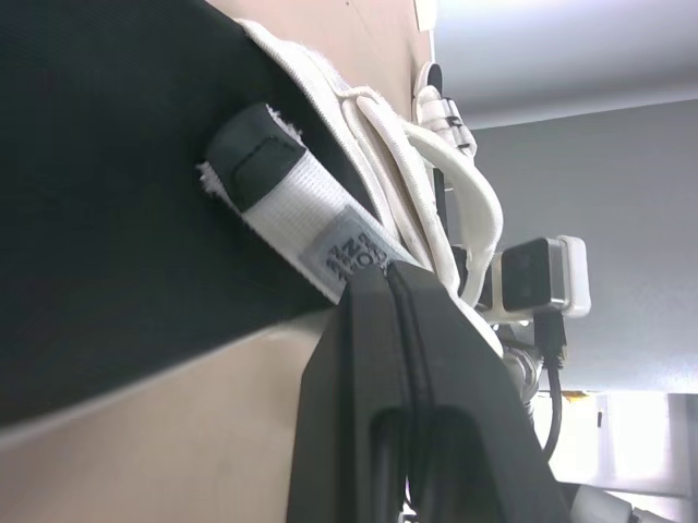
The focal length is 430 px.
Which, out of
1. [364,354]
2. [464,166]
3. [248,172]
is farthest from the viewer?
[464,166]

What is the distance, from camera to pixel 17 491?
81 mm

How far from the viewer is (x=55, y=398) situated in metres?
0.090

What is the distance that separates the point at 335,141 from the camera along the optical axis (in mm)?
114

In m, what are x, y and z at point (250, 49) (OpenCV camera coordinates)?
(-0.026, -0.054, 0.110)

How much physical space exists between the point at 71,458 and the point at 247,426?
0.060 metres

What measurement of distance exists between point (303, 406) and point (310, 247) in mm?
47

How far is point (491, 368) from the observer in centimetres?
6.3

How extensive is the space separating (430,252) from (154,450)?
0.305ft

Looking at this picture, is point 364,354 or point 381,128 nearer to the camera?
point 364,354

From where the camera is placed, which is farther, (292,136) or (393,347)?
(292,136)

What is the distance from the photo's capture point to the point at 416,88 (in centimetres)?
56.7

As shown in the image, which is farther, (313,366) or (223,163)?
(223,163)

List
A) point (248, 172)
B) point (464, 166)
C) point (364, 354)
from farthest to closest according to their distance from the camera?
point (464, 166)
point (248, 172)
point (364, 354)

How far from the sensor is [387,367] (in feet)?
0.202

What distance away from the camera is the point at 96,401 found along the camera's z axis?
0.099 m

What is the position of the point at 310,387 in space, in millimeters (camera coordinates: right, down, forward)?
(-6, 19, 66)

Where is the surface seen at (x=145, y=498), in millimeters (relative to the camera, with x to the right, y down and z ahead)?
(-52, 60, 107)

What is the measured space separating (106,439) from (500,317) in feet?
0.743

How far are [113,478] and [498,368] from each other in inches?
3.66

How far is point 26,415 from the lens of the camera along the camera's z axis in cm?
8.6

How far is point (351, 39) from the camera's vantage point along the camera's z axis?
12.66 inches
